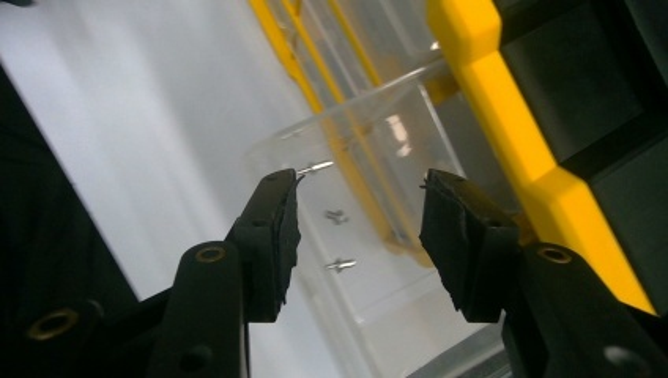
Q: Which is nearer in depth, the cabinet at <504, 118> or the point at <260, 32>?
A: The cabinet at <504, 118>
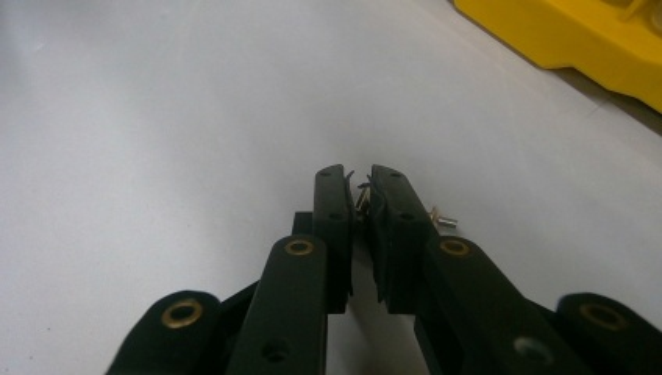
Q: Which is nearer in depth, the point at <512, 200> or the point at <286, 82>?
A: The point at <512, 200>
